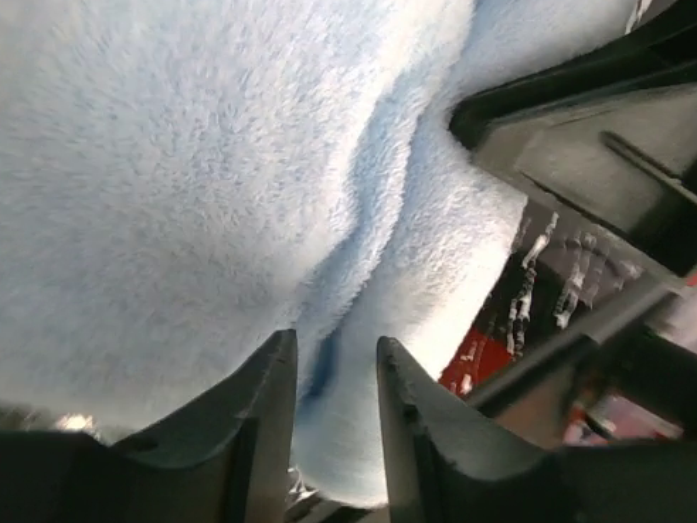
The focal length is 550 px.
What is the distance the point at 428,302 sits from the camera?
17.7 centimetres

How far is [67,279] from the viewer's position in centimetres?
12.1

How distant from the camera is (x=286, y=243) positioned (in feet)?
0.497

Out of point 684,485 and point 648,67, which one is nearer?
point 684,485

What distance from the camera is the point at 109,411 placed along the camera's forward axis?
141mm

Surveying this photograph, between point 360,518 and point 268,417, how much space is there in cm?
22.3

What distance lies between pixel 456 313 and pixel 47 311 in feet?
0.399

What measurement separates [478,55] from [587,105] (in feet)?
0.120

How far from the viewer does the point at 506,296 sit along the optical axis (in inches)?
11.62

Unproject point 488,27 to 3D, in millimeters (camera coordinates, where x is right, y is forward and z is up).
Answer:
(41, 165, 69)

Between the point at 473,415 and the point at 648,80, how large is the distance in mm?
114

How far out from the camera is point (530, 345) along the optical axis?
0.346m

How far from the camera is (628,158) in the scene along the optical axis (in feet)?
0.515

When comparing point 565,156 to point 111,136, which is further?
point 565,156

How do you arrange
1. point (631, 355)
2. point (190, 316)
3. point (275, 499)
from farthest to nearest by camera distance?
point (631, 355) > point (190, 316) > point (275, 499)

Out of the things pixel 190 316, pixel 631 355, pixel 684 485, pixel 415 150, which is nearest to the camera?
pixel 684 485

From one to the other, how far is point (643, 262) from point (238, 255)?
4.75 inches

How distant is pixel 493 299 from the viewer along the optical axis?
0.286 metres

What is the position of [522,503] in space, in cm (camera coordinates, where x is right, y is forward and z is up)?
(1.3, 4.2, -1.9)

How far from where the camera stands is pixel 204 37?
0.120 m

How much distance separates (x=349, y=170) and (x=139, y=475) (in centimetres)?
12.3

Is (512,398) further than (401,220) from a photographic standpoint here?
Yes

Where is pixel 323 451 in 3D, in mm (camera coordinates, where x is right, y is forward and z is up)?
(-8, 178, -62)
